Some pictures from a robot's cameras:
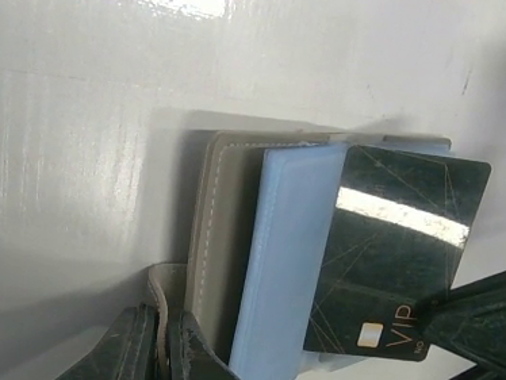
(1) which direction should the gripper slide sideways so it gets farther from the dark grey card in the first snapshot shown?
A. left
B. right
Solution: A
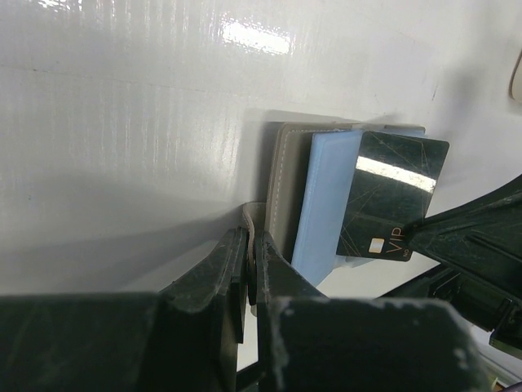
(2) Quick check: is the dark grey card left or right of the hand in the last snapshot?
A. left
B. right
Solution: B
